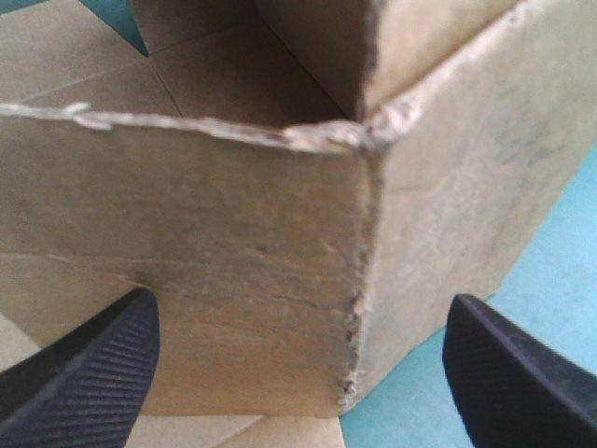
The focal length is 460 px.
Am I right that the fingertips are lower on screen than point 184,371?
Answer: No.
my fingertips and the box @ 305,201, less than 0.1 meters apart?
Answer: Yes.
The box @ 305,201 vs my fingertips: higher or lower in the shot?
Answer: Higher.
